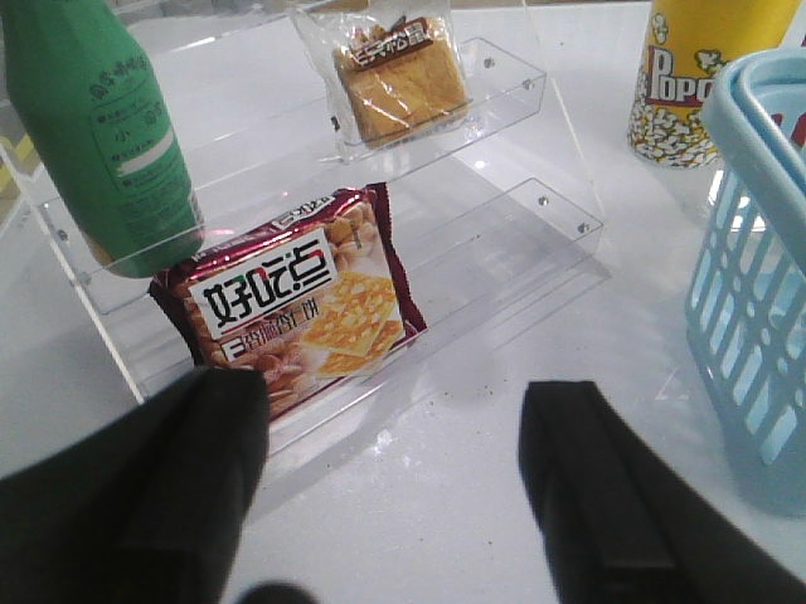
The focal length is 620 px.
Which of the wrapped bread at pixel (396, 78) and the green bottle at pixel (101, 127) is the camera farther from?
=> The wrapped bread
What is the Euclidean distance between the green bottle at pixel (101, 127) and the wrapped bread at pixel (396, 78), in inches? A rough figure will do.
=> 7 in
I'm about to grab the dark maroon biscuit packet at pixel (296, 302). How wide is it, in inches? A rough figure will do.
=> 5 in
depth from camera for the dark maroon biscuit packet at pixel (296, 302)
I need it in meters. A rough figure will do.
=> 0.36 m
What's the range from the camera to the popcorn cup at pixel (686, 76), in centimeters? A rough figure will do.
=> 51 cm
